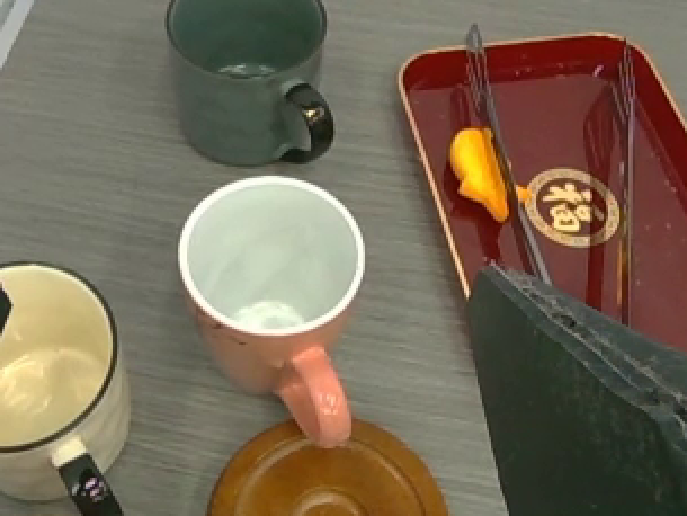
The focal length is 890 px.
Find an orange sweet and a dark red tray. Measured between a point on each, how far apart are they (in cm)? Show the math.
Orange sweet: at (485, 174), depth ≈ 51.1 cm
Dark red tray: at (679, 260), depth ≈ 49.9 cm
Gap in the image plane ≈ 11.8 cm
Depth gap = 51.1 - 49.9 = 1.2 cm
Total distance = √(gap in the image plane² + depth gap²) = √(11.8² + 1.2²) = 11.9 cm
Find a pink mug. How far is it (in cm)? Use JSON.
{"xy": [271, 280], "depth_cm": 45.2}
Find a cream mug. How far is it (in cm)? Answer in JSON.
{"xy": [48, 384], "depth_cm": 44.2}
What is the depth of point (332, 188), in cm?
53.0
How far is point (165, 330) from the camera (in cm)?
47.6
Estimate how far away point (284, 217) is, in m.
0.422
